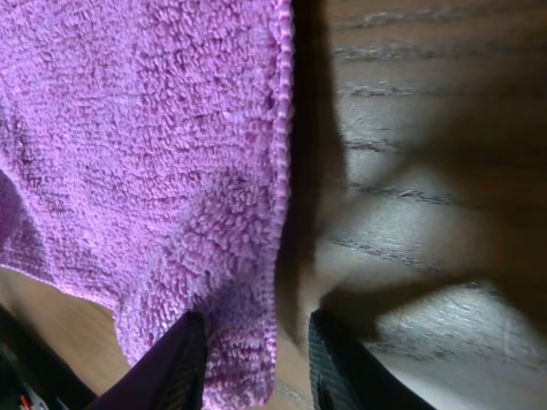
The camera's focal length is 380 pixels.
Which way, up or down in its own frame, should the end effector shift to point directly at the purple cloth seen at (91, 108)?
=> Up.
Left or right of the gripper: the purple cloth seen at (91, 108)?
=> Left.
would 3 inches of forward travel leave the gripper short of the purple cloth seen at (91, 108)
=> No.
